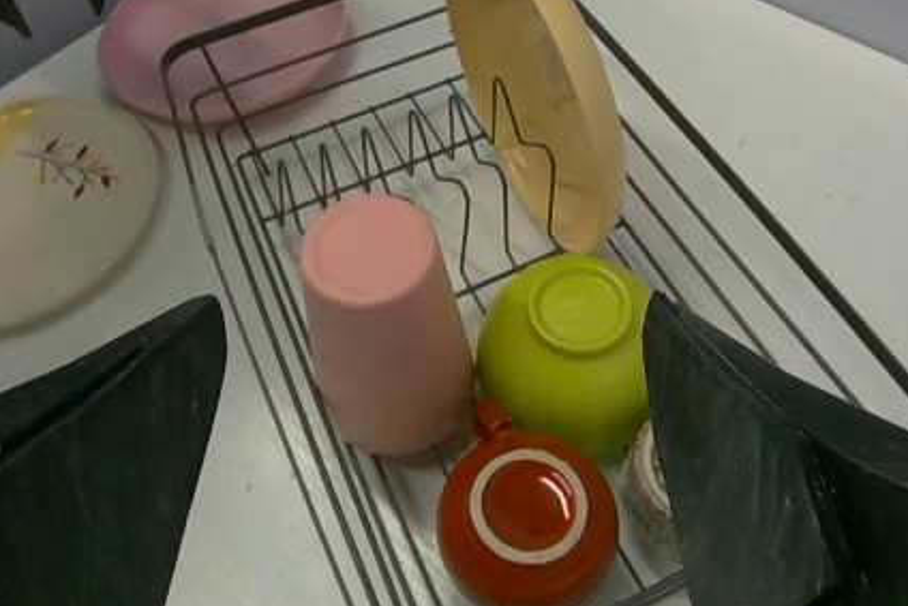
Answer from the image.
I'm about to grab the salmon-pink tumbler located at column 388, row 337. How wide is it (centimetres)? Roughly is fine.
7 centimetres or so.
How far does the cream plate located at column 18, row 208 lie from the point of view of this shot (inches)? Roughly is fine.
The depth is 23 inches.
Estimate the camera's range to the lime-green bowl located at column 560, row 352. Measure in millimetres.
Roughly 418 millimetres from the viewpoint.
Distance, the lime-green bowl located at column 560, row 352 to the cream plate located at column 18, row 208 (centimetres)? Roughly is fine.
Roughly 41 centimetres in a straight line.
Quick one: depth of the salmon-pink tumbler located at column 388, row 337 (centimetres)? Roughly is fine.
Approximately 37 centimetres.
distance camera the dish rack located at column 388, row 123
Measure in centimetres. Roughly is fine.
It's roughly 62 centimetres from the lens.
